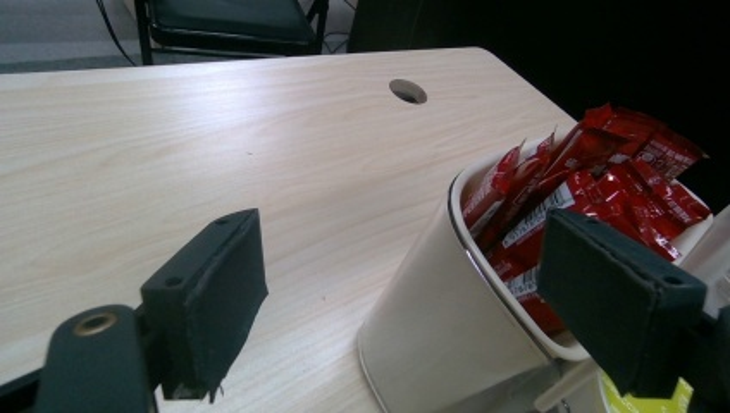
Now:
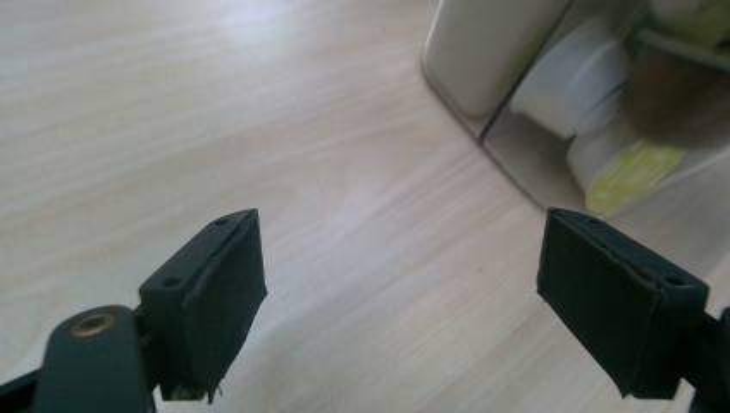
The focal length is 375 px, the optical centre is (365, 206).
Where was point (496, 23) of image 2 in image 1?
[424, 383]
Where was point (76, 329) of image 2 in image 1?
on the gripper
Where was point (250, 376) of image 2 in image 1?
out of view
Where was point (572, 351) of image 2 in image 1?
out of view
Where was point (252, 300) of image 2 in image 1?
on the gripper
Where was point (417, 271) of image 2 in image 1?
out of view
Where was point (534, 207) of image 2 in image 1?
out of view
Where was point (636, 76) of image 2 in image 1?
out of view
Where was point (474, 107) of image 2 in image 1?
out of view
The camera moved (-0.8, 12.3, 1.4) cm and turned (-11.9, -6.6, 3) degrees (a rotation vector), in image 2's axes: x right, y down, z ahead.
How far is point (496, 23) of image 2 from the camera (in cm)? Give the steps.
Match in image 1: (424, 383)
Lens distortion: small
With the camera's turn undone = (424, 383) rotated by (11.9, 6.6, -3) degrees = (470, 294)
Shift in y = 294 - 23 = 271 px
Pixels from centre = 294 - 206 = 88 px
Depth = (focal length * move down - pixels from centre * move ahead) / shift = (375 * 12.3 - 88 * 1.4) / 271 = (4612.5 - 123.2) / 271 = 4489.3 / 271 = 16.6 cm
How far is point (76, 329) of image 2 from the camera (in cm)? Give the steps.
Match in image 1: it moves with the camera, so can't triangulate
Depth by eye: about 6.0 cm
